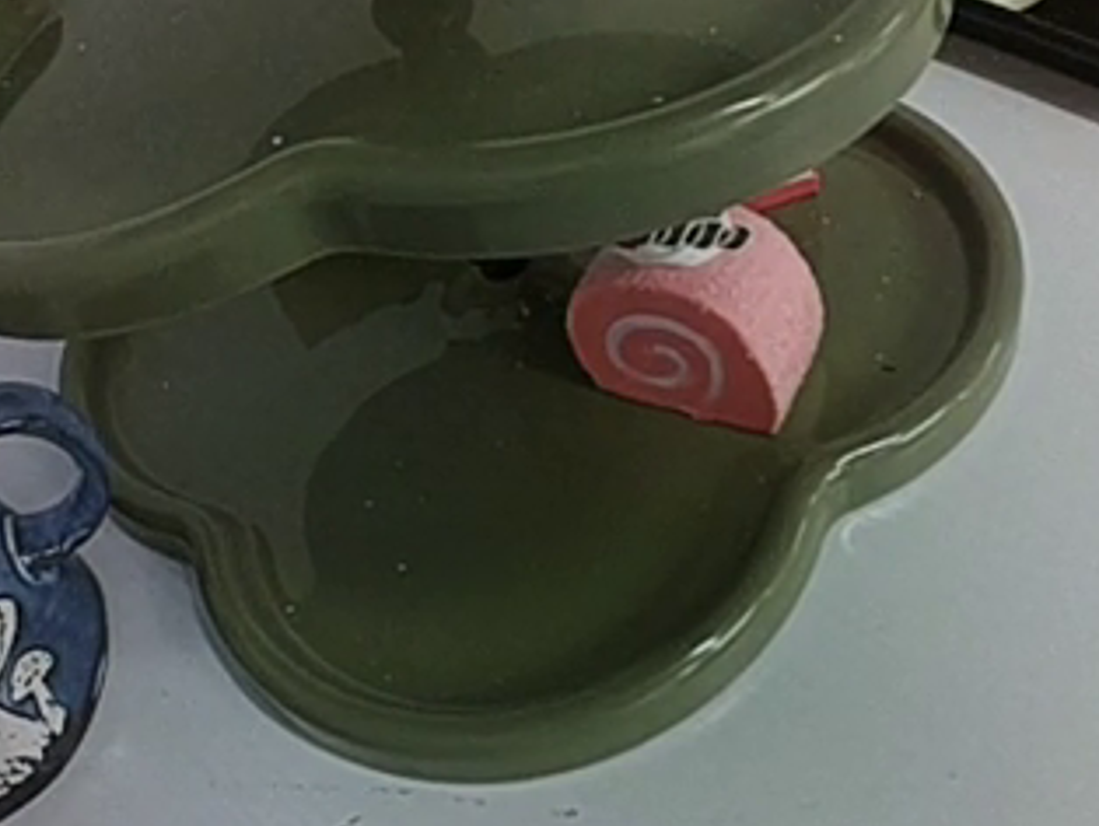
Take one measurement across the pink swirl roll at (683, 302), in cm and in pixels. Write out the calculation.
Actual size ≈ 5.9 cm
Endpoints: (586, 276), (816, 339)
Size in pixels = √((816 − 586)² + (339 − 276)²) = 238 px
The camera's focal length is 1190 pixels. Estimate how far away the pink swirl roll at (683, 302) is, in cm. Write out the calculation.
Depth = focal length × actual size / size in pixels = 1190 × 5.9 / 238 = 29.5 cm
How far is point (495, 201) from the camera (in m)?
0.170
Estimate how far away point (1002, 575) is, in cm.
27.8
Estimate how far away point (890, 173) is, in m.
0.346
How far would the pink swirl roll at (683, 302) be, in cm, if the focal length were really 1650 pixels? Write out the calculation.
Depth = focal length × actual size / size in pixels = 1650 × 5.9 / 238 = 40.9 cm
